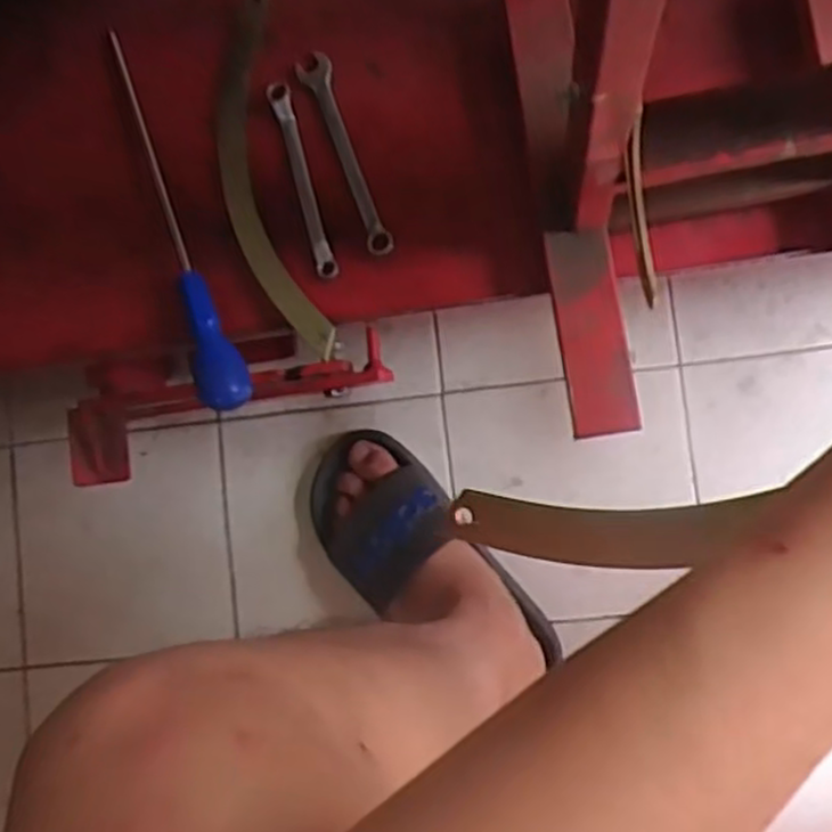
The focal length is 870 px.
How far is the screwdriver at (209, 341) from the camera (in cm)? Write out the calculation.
Edge pixels: (116, 35), (224, 412)
Actual span parallel to the image plane ≈ 25.5 cm
Span in pixels = √((224 - 116)² + (412 - 35)²) = 392 px
Depth = focal length · actual span / span in pixels = 870 · 25.5 / 392 = 56.6 cm
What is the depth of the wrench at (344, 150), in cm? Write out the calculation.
Edge pixels: (311, 53), (381, 255)
Actual span parallel to the image plane ≈ 14.1 cm
Span in pixels = √((381 - 311)² + (255 - 53)²) = 214 px
Depth = focal length · actual span / span in pixels = 870 · 14.1 / 214 = 57.3 cm
